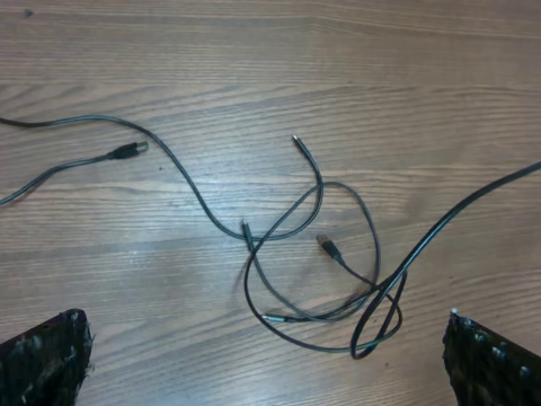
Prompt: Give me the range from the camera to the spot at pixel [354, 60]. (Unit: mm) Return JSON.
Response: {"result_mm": 522}

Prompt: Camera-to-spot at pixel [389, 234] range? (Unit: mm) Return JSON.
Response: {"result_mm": 501}

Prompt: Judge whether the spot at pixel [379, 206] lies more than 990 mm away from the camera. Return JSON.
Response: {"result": false}

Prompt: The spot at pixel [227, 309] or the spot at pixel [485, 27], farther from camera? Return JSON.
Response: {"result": "spot at pixel [485, 27]"}

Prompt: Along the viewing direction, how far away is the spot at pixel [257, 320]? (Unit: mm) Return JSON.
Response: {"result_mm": 449}

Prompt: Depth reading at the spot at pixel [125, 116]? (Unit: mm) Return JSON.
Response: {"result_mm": 445}

